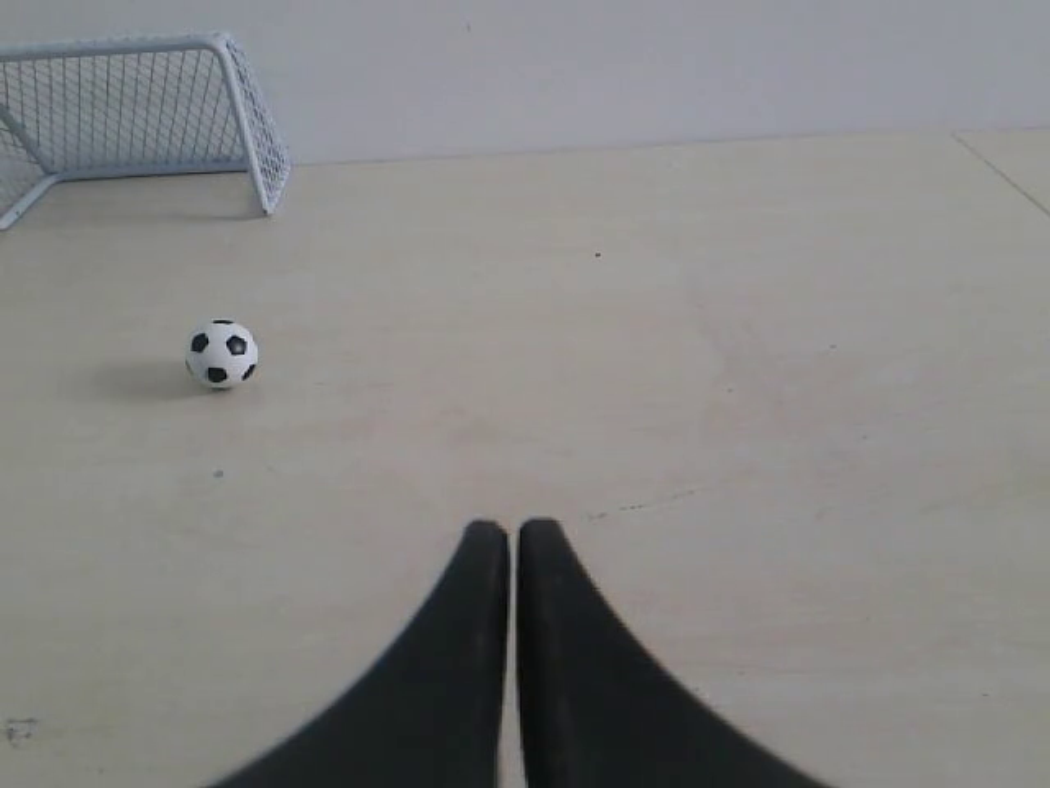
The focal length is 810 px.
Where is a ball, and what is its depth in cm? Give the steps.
Position in the image: (222, 355)
Edges: (206, 324), (237, 384)
Span in pixels = sqrt((237 - 206)**2 + (384 - 324)**2) = 68 px
True span ~ 3.4 cm
Distance = focal length * true span / span in pixels = 810 * 3.4 / 68 = 40.5 cm
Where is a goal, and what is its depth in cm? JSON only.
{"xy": [140, 107], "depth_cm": 62.3}
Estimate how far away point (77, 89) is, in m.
0.611
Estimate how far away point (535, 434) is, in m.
0.394
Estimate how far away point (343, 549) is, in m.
0.342
